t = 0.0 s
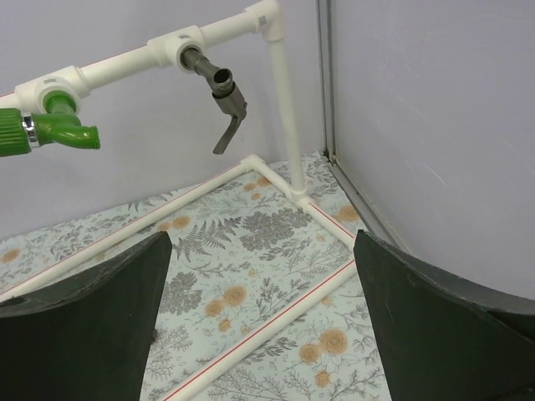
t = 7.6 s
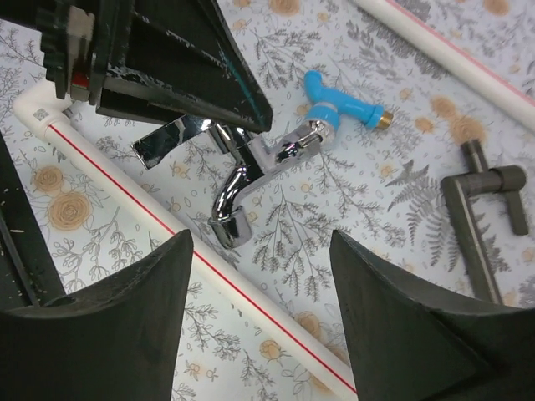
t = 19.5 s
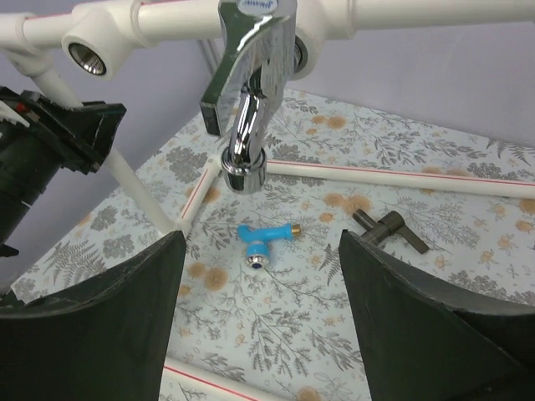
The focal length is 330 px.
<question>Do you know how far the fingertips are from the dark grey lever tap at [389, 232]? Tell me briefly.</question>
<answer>About 0.388 m.</answer>
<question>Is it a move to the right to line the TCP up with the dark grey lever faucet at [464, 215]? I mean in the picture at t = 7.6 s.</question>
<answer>Yes.</answer>
